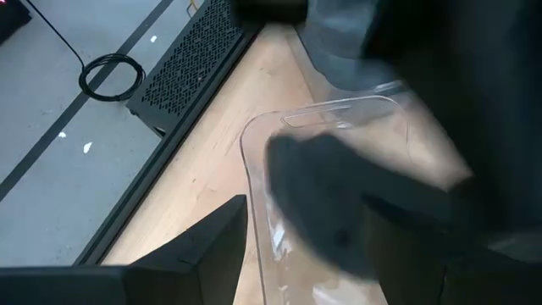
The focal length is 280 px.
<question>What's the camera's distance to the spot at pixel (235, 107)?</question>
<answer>0.413 m</answer>
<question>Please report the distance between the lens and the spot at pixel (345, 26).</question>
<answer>0.306 m</answer>
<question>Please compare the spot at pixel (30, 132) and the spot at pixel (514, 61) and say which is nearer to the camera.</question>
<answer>the spot at pixel (514, 61)</answer>
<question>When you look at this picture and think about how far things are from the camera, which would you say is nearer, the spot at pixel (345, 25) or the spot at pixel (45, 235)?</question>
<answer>the spot at pixel (345, 25)</answer>
